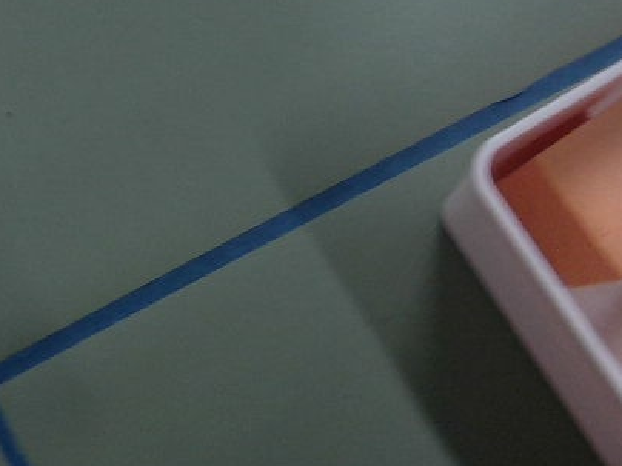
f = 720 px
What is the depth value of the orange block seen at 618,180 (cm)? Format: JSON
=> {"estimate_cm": 30}
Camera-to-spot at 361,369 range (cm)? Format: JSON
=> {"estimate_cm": 34}
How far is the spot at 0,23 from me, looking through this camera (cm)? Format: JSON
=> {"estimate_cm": 35}
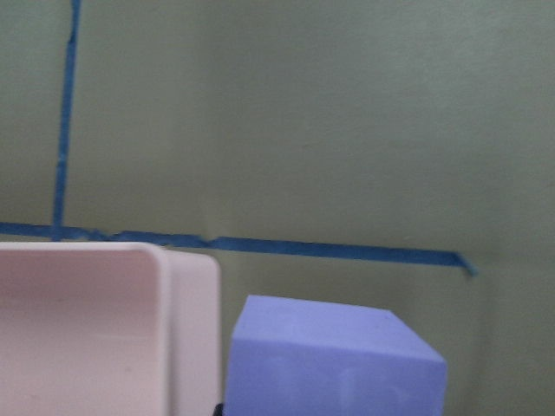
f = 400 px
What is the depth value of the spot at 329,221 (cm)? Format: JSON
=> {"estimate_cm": 29}
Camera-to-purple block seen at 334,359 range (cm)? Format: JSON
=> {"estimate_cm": 11}
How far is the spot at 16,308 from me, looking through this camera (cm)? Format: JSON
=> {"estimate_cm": 33}
